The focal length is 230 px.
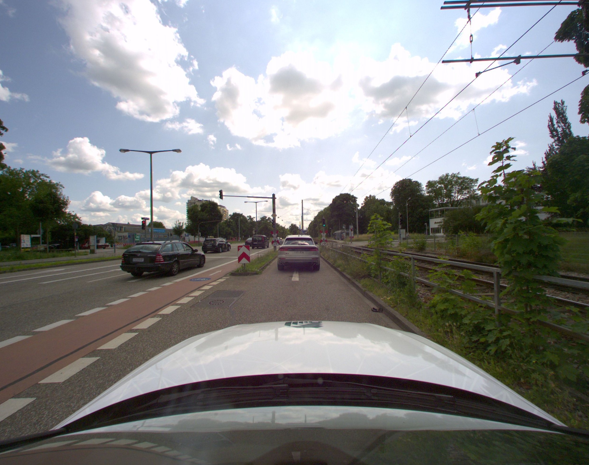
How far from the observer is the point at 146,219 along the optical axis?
21.4 metres

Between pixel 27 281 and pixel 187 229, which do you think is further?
pixel 187 229

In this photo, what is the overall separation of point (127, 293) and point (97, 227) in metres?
70.4

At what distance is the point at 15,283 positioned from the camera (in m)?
8.21

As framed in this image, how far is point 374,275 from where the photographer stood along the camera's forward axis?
7400 millimetres

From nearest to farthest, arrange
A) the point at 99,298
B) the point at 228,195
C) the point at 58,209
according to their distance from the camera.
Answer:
the point at 99,298 < the point at 228,195 < the point at 58,209

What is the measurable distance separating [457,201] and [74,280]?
81.2 metres

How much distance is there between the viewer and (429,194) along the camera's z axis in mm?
73065

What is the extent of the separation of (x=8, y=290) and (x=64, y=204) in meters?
23.8

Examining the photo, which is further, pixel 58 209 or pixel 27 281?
pixel 58 209

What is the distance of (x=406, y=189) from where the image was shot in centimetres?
6731

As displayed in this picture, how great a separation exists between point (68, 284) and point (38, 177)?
65606 millimetres

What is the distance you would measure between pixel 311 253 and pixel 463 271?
23.0ft

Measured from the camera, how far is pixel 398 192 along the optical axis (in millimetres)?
70156

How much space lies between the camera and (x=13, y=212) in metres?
46.1

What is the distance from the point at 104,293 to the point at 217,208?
61156mm

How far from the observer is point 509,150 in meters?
2.74

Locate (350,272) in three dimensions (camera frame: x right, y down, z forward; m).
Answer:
(1.93, 1.36, 7.81)

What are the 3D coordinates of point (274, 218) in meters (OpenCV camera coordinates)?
(-2.15, -1.45, 24.47)

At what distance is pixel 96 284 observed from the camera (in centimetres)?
775

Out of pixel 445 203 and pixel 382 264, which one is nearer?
pixel 382 264

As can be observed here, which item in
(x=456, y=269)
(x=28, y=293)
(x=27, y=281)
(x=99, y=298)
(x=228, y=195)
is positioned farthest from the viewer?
(x=228, y=195)

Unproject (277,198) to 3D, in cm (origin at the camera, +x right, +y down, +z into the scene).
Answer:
(-169, -329, 2247)
